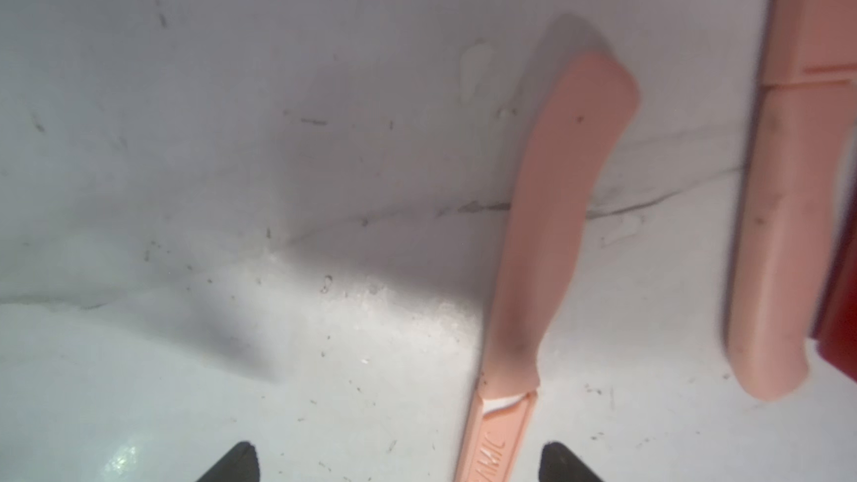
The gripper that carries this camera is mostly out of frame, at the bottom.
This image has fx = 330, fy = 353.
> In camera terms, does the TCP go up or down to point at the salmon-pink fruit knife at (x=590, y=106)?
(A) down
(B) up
B
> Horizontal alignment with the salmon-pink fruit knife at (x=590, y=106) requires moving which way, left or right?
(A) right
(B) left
A
